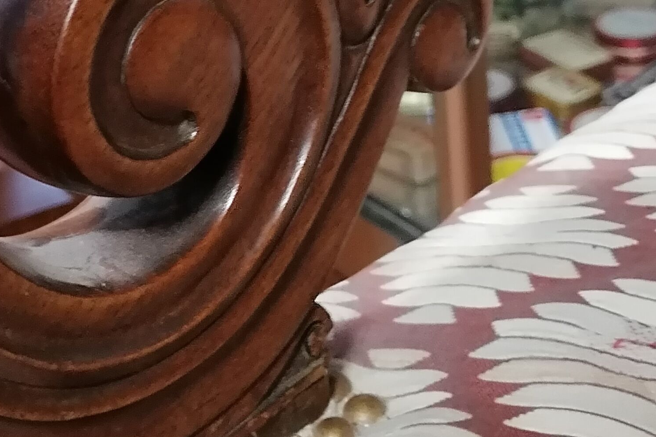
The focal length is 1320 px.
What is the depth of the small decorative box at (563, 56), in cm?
153.8
